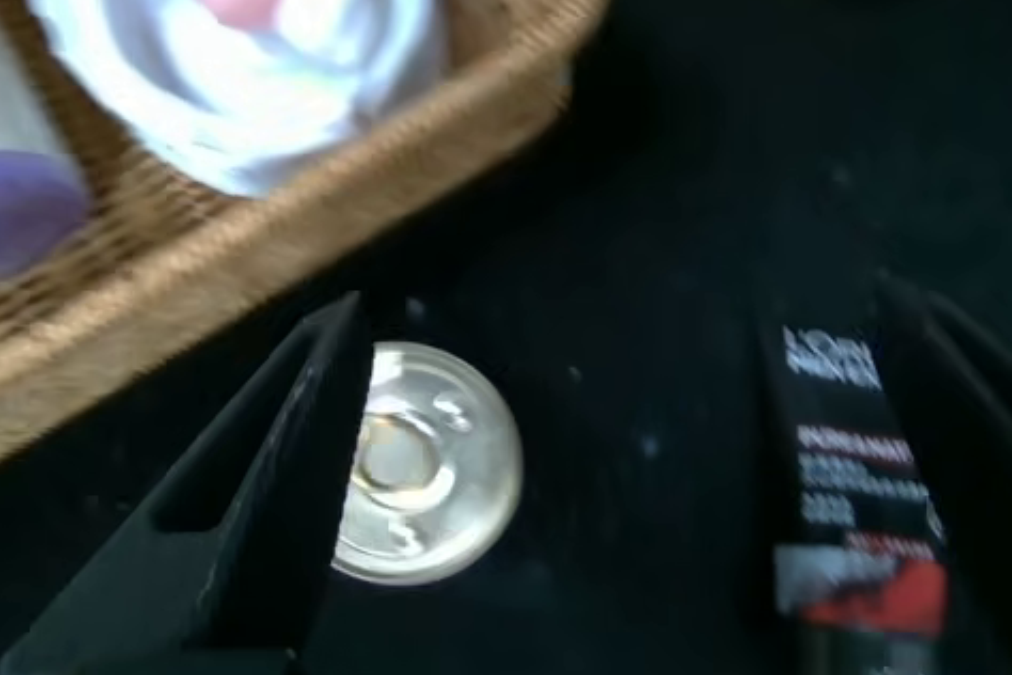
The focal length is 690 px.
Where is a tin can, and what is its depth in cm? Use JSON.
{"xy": [432, 500], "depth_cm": 19.0}
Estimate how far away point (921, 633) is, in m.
0.196
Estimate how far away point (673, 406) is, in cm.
23.6
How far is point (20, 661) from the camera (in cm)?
6.2
